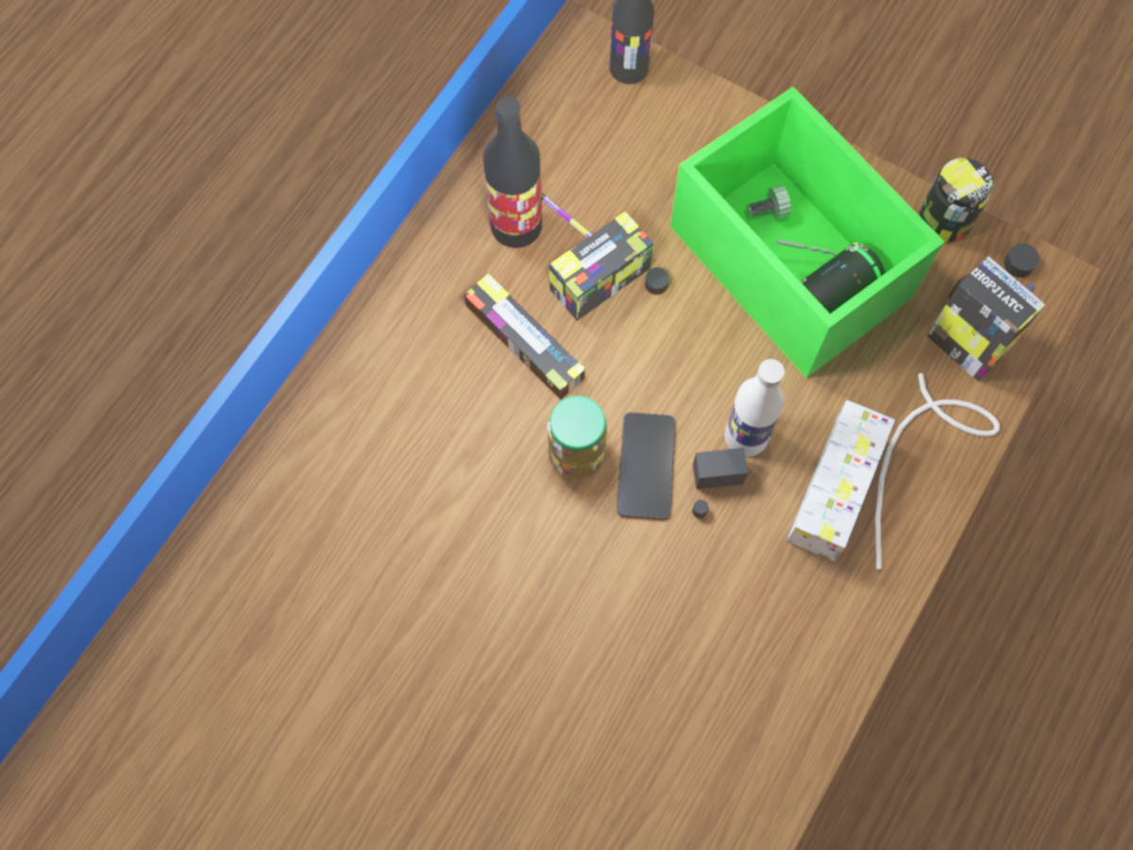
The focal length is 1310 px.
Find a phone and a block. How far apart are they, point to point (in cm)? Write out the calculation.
Phone: pixel (646, 466), depth ≈ 177.5 cm
Block: pixel (719, 467), depth ≈ 173.0 cm
Gap across the image ≈ 9.4 cm
Depth gap = 177.5 - 173.0 = 4.5 cm
Total distance = √(gap across the image² + depth gap²) = √(9.4² + 4.5²) = 10.4 cm
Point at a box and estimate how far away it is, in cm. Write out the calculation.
Position in the image: (840, 481)
Edge pixels: (812, 552), (870, 410)
Span in pixels = √((870 - 812)² + (552 - 410)²) = 153 px
Physical span ≈ 20.2 cm
Depth = focal length · physical span / span in pixels = 1310 · 20.2 / 153 = 173.0 cm
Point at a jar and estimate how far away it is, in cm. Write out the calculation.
Position in the image: (956, 198)
Edge pixels: (932, 184), (980, 213)
Span in pixels = √((980 - 932)² + (213 - 184)²) = 56 px
Physical span ≈ 7.7 cm
Depth = focal length · physical span / span in pixels = 1310 · 7.7 / 56 = 180.1 cm
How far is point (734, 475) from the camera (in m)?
1.732
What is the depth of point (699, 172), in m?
1.782
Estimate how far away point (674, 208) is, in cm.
185.5
